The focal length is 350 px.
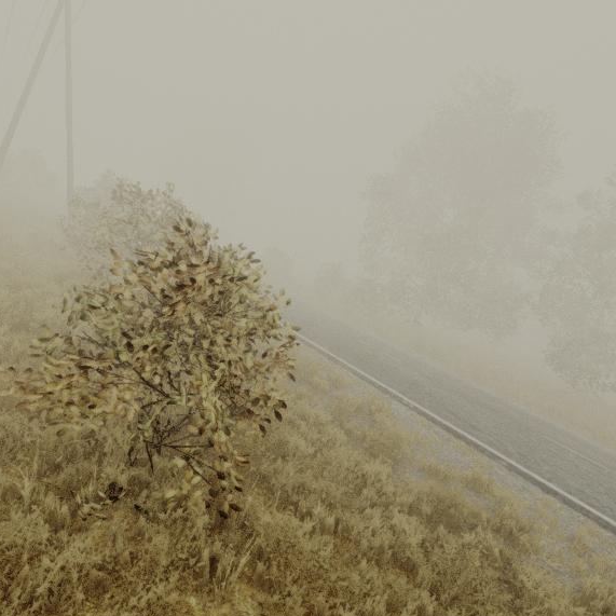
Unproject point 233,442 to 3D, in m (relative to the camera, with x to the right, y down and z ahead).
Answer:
(-0.95, 1.73, 4.41)

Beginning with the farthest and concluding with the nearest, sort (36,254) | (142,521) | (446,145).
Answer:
(446,145)
(36,254)
(142,521)

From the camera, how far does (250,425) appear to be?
5.63 meters

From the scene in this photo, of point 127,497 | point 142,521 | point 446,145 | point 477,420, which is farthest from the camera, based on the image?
point 446,145

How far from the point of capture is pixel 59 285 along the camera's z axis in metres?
9.11

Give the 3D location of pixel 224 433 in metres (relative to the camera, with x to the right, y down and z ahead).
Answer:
(-0.83, 1.25, 3.42)

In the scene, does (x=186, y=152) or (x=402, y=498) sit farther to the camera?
(x=186, y=152)

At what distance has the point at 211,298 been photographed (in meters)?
3.75

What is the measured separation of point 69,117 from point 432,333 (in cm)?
2969

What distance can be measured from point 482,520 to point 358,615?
291 centimetres

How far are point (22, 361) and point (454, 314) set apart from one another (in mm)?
26108

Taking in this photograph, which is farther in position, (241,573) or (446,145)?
(446,145)

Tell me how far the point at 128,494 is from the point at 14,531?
4.41 ft

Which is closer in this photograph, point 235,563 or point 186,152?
point 235,563

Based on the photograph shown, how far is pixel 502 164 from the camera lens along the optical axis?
22187 mm

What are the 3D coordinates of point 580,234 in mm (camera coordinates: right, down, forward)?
(16202, -4339, 20643)

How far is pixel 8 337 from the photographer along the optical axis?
5403 millimetres

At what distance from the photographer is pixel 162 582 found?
2.78m

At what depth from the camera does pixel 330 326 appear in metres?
16.3

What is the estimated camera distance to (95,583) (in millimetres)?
2738

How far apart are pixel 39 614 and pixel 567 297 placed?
26291 millimetres

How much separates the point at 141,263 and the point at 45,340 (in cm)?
134

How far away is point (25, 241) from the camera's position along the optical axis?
12476 millimetres
